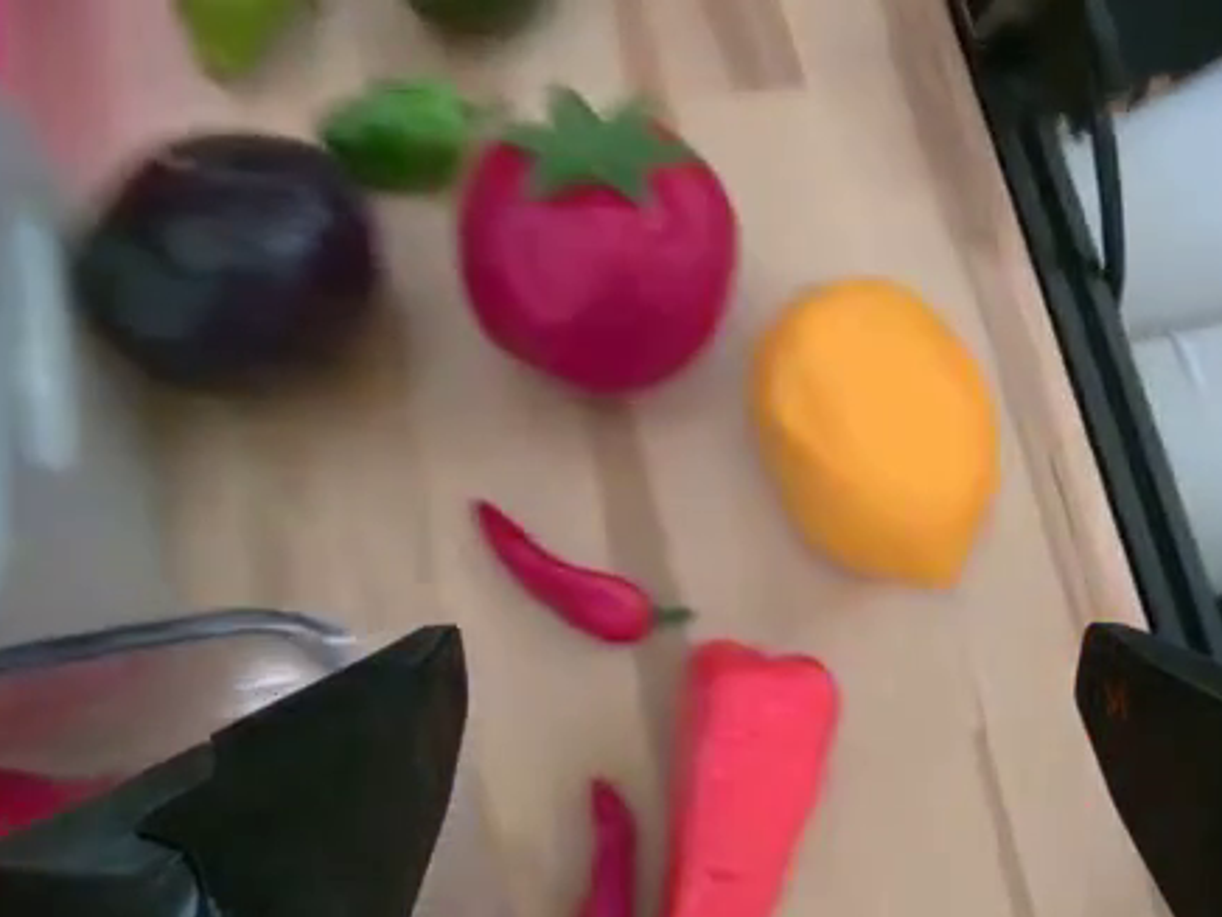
Q1. If I'm looking through this camera, how far away is the yellow lemon?
A1. 0.204 metres

Q2. If I'm looking through this camera, how far away is the carrot near column 758, row 730?
A2. 0.202 metres

Q3. If I'm looking through this camera, how far away is the red chili near column 598, row 601?
A3. 0.226 metres

Q4. Judging by the image, how wide do you think the yellow lemon is?
A4. 0.054 metres

